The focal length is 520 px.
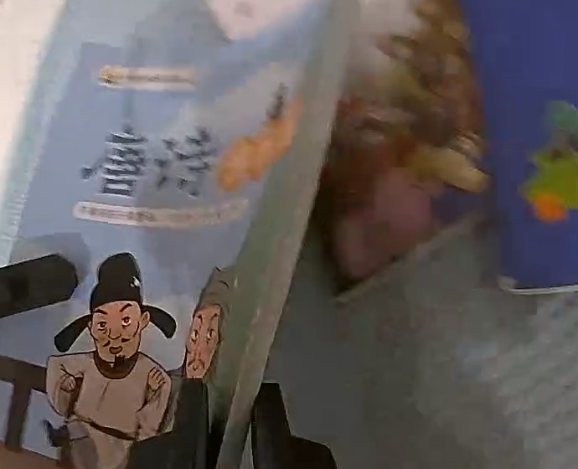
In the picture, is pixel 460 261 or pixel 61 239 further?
pixel 61 239

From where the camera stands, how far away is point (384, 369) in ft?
0.492

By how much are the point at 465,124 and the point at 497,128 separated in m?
0.013

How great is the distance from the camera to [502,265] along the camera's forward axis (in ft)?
0.437

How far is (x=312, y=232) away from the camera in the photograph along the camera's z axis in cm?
17.7

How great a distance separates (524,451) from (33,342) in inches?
7.05

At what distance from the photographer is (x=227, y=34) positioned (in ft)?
0.737

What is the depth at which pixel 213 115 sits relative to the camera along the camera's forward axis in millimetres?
202

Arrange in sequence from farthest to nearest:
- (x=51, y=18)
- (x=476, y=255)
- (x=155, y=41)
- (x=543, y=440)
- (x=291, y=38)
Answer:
(x=51, y=18) > (x=155, y=41) > (x=291, y=38) > (x=476, y=255) > (x=543, y=440)

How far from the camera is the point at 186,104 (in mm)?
214

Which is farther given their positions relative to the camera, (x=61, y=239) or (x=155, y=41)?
(x=155, y=41)

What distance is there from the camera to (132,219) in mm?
197

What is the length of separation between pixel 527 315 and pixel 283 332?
0.276 feet

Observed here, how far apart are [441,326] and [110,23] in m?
0.290

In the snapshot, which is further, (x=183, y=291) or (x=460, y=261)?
(x=183, y=291)

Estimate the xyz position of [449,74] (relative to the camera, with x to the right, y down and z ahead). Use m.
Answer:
(0.052, -0.051, 0.154)

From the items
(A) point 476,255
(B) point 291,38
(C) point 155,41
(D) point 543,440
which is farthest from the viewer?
(C) point 155,41

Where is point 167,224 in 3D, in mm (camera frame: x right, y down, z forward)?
(-45, -4, 191)

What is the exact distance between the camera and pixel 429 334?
14.4 cm

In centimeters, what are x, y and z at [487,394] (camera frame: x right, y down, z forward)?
(5.5, 4.2, 12.9)

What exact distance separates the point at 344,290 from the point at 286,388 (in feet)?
0.130

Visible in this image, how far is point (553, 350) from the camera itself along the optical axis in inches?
4.73

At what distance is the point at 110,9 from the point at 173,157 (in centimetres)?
18.8
